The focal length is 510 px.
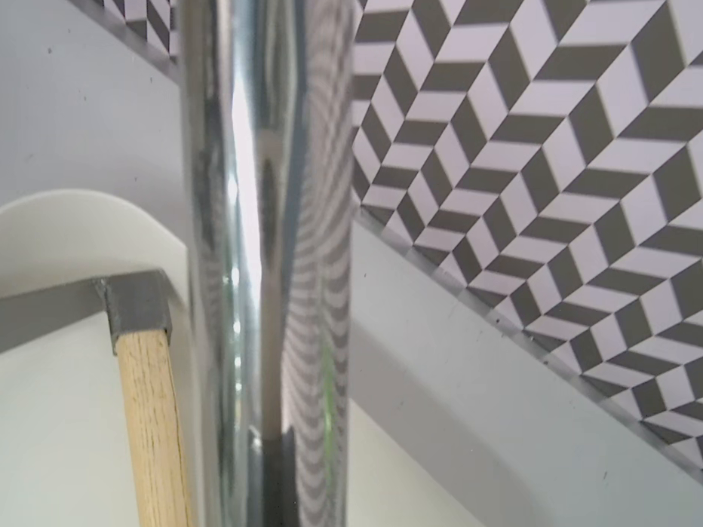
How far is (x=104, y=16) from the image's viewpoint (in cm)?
40.7

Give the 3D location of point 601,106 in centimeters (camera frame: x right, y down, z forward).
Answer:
(12.0, -7.2, 30.2)

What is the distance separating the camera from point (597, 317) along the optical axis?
375 mm

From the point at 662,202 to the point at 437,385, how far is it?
158 mm

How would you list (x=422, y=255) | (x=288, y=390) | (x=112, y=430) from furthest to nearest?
(x=422, y=255) → (x=112, y=430) → (x=288, y=390)

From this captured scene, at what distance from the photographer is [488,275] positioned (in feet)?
1.297

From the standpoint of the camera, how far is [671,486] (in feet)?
1.318

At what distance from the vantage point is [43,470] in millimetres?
229

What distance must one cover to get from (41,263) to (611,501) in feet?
1.270

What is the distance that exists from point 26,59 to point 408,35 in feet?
0.940

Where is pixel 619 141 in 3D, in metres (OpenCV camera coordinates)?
(0.131, -0.057, 0.308)

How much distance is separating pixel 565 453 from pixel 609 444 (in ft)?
0.121

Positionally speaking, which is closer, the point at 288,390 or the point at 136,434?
the point at 288,390

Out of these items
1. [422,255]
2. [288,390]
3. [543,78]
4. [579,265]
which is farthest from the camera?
[422,255]

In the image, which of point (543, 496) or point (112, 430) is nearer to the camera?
point (112, 430)

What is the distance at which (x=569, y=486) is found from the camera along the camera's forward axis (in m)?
0.374

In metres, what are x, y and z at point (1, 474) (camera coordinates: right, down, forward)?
(-0.178, 0.101, 0.220)

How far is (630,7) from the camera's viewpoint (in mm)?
273

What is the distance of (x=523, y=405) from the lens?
39.2 cm

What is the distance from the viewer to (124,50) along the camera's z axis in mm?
405

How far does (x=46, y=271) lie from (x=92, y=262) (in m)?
0.024

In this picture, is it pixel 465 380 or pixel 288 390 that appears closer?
pixel 288 390

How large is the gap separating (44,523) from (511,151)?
1.058 feet
